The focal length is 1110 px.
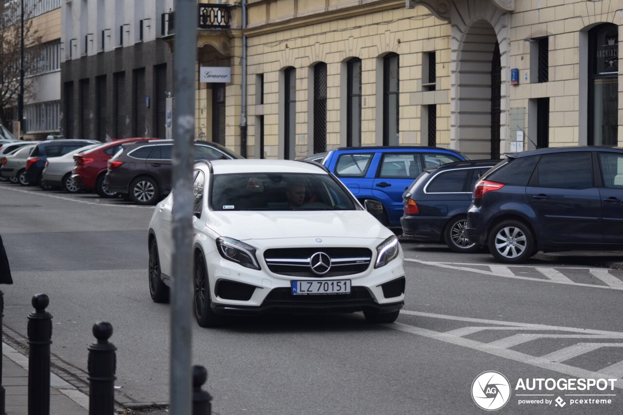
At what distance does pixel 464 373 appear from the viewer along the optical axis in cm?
765

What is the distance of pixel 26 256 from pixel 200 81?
26669 mm

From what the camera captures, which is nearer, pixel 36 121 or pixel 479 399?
pixel 479 399

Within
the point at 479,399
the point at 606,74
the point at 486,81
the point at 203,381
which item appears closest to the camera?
the point at 203,381

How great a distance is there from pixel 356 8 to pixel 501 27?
7.12 metres

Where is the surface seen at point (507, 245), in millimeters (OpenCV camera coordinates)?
(2769, 535, 15594)

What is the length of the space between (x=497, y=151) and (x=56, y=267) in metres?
16.5

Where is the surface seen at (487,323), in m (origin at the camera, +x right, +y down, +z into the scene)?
(1.59, 1.04, 9.98)

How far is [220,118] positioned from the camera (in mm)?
42844

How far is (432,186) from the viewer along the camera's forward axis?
56.7 ft

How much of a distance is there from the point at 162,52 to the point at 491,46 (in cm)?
2399

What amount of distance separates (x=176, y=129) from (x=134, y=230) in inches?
704

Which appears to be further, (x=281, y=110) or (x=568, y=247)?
(x=281, y=110)

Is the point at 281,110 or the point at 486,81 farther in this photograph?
the point at 281,110

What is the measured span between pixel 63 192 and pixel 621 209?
2410 cm

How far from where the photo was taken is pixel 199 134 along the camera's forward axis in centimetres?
4394

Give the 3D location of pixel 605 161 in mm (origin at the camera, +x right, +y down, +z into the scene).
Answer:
(4013, -625, 15109)

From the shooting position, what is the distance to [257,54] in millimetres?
39969

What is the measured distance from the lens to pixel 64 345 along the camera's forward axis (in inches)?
354

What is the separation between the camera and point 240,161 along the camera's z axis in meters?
11.0

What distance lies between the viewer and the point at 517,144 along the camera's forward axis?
26.0 meters

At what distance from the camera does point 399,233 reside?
20203 mm

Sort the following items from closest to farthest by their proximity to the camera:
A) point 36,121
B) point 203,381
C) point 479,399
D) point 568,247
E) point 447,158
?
point 203,381
point 479,399
point 568,247
point 447,158
point 36,121
